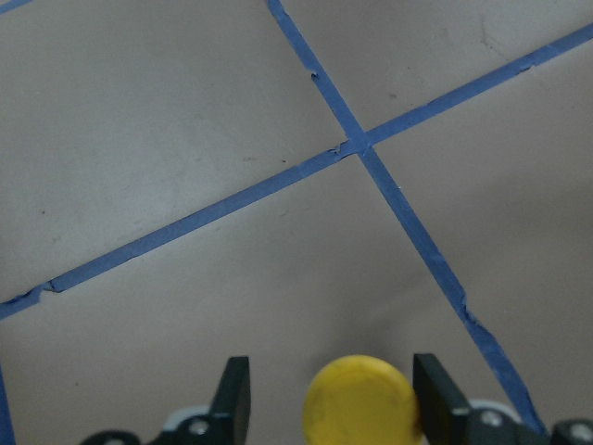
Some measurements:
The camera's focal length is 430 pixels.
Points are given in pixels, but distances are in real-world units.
Input: Distance of pixel [303, 210] relative to pixel [226, 32]?
Output: 147 mm.
Input: how much farther is pixel [226, 32] compared to pixel [303, 210]
Output: 54 mm.
Input: please estimate depth for pixel [220, 217]
Output: 252 mm.
Input: How far does the camera sit from pixel [376, 270]?
Output: 230 mm.
Input: Range to pixel [405, 57]?
Output: 277 mm.
Input: Pixel [54, 80] is how far from pixel [405, 57]?
Output: 242 mm.
